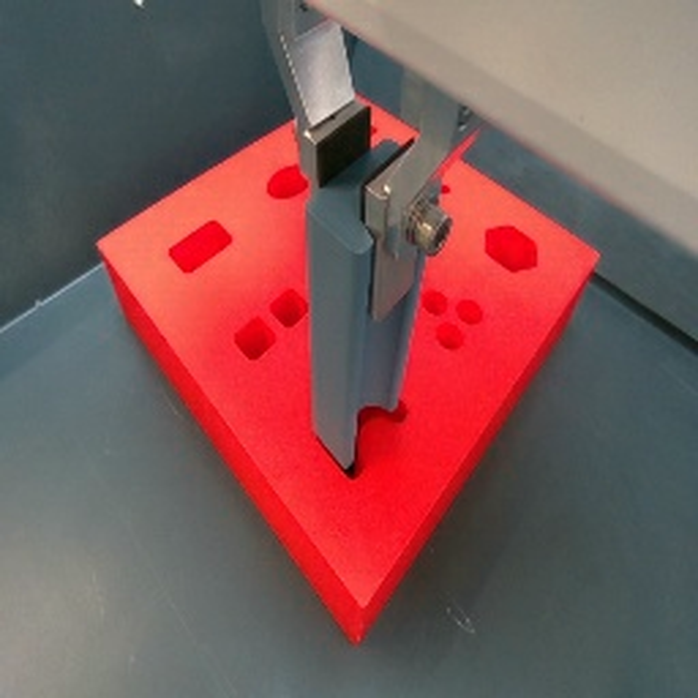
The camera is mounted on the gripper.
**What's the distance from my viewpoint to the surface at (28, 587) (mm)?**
~209 mm.

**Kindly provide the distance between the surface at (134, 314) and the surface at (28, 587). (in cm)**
~12.3 cm.

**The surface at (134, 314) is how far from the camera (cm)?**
~26.8 cm.

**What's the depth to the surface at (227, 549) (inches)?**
~8.8 in.

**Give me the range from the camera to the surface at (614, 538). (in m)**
~0.232 m.

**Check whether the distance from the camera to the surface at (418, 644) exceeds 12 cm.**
Yes.

